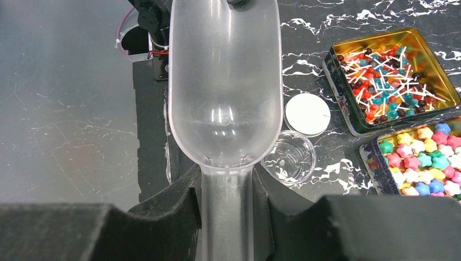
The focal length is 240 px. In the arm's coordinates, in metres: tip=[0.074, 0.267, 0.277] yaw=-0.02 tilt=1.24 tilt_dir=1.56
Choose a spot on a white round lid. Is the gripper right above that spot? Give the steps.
White round lid: pixel (307, 115)
Spot straight below the gripper: (231, 201)
Error right in the image ≈ 0.141 m
Error up in the image ≈ 0.147 m
Image right, in the arm's axes = (cos(yaw), sin(yaw)) = (cos(-0.02), sin(-0.02)) = (1.000, -0.020)
Image up, in the arm's axes = (-sin(yaw), cos(yaw)) = (0.020, 1.000)
Move = error right × image right + error up × image up = 0.141 × (1.000, -0.020) + 0.147 × (0.020, 1.000) = (0.144, 0.144) m
Target = tip + move = (0.074, 0.267) + (0.144, 0.144) = (0.218, 0.411) m
Length of the move = √(0.144² + 0.144²) = 0.204 m
Lined up (within 0.02 m)? 0.204 ≥ 0.02, so no
